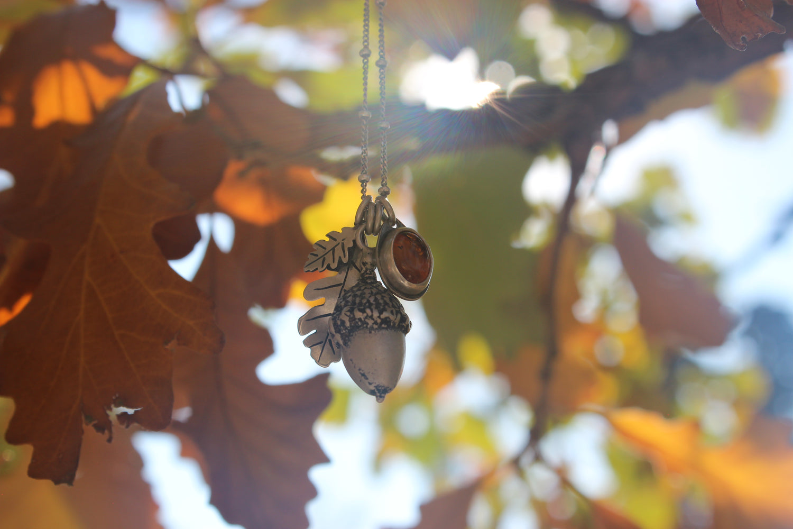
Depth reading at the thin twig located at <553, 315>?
About 21.0 cm.
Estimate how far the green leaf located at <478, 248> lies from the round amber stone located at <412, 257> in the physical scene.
About 6.9 cm.
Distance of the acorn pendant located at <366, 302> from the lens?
About 12.6 cm.
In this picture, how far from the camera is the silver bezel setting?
About 13.0 cm.
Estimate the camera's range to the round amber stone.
About 13.3 cm.
